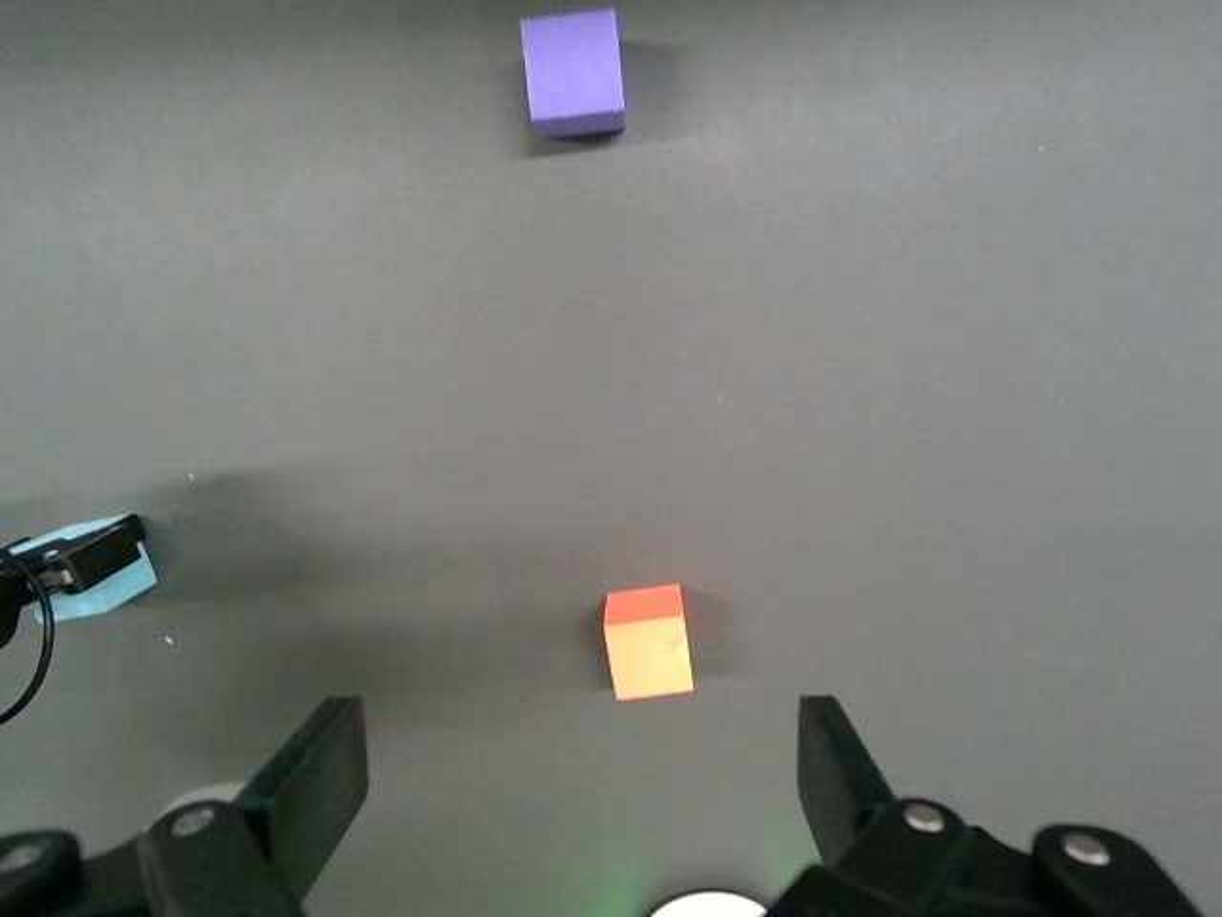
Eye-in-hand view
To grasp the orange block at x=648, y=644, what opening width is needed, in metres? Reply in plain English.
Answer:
For the orange block at x=648, y=644, the width is 0.062 m.
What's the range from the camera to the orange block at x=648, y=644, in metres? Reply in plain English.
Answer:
The orange block at x=648, y=644 is at a depth of 0.556 m.
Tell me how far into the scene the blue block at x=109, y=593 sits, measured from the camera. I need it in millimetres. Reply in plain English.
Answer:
The z-distance from the camera to the blue block at x=109, y=593 is 568 mm.
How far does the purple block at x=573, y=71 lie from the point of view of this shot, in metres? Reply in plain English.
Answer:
Looking through the camera, the purple block at x=573, y=71 is about 0.472 m away.
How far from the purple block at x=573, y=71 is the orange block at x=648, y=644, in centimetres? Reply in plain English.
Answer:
The distance of the orange block at x=648, y=644 from the purple block at x=573, y=71 is about 40.1 cm.
